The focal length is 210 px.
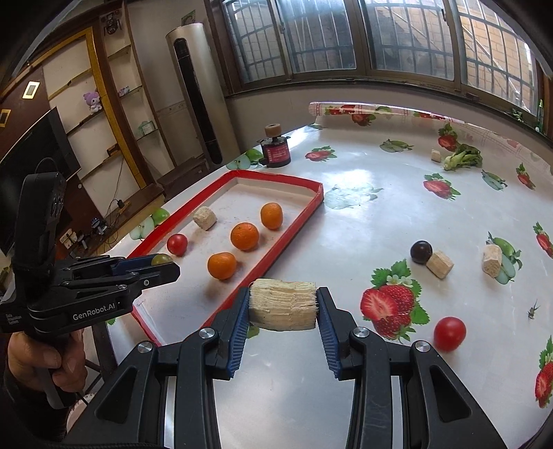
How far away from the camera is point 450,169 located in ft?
1.089

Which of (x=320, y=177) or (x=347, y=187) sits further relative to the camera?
(x=320, y=177)

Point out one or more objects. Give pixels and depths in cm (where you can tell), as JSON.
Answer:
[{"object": "dark plum", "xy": [421, 251], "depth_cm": 19.5}, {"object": "red tomato", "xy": [449, 333], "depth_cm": 12.4}, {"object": "green vegetable", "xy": [463, 158]}, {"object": "beige layered block", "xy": [282, 304], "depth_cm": 10.8}, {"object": "green fruit", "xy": [160, 258], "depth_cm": 18.7}]

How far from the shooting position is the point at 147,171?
168.3 centimetres

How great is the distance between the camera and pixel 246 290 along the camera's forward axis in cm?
11.2

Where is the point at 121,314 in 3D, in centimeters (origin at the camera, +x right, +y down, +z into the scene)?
(-10.5, 5.0, 10.3)

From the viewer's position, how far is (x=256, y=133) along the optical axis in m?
1.907

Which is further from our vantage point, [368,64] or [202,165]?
[202,165]

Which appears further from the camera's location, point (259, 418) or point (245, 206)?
point (245, 206)

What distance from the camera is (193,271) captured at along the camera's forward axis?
10.41 inches

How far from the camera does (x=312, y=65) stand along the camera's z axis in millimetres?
1277

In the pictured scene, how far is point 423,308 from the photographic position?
17.0 centimetres

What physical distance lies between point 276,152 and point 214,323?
397 millimetres

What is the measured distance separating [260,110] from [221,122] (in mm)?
389

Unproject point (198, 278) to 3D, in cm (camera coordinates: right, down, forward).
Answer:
(-10.6, 5.2, 25.3)

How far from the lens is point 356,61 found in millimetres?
989

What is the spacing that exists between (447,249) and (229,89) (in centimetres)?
224.1

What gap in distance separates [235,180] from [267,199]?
0.353 ft
